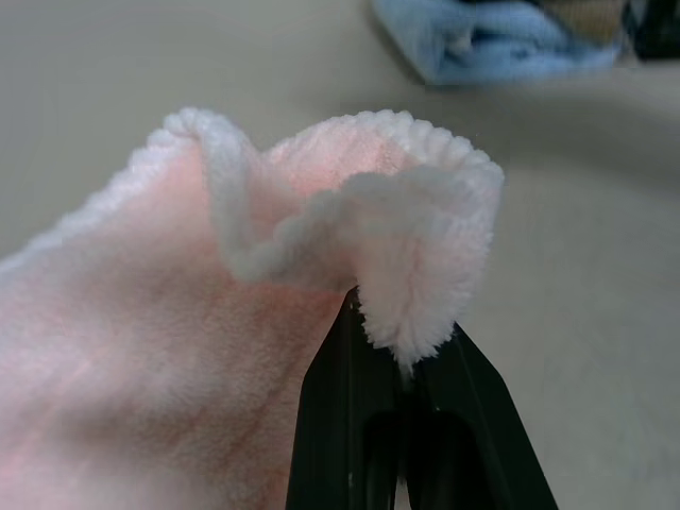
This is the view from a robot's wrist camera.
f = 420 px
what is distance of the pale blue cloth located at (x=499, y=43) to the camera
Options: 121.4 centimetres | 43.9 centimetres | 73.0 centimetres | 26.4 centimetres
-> 26.4 centimetres
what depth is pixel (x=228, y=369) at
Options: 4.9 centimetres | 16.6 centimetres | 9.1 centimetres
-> 9.1 centimetres
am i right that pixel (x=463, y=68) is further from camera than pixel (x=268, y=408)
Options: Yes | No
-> Yes
